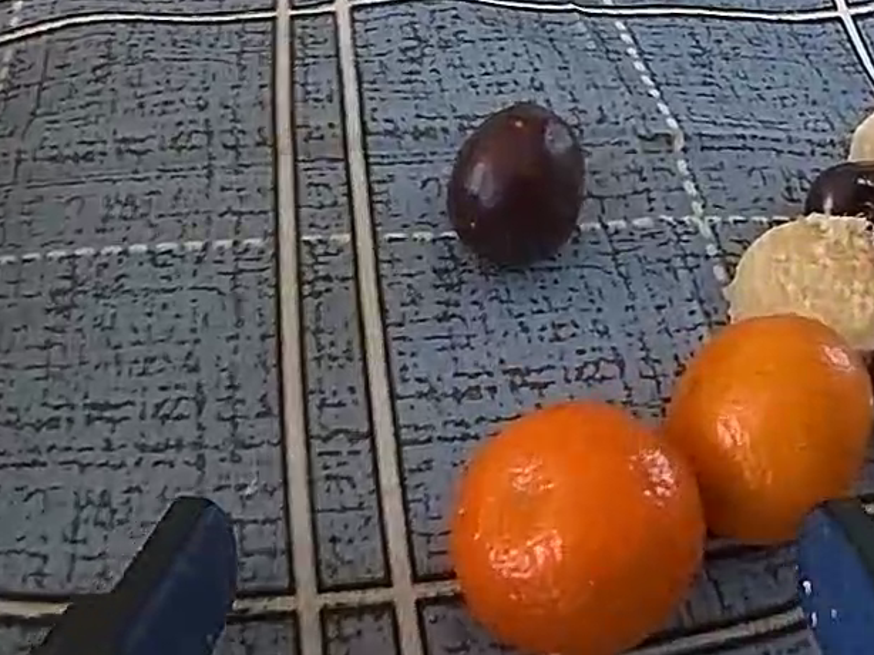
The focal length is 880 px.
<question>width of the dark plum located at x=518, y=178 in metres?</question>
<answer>0.024 m</answer>
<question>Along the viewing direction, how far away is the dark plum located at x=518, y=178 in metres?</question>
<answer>0.155 m</answer>
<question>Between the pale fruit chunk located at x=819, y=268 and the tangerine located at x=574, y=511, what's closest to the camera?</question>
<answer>the tangerine</answer>
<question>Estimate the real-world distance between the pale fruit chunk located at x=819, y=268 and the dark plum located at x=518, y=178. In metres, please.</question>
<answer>0.057 m</answer>
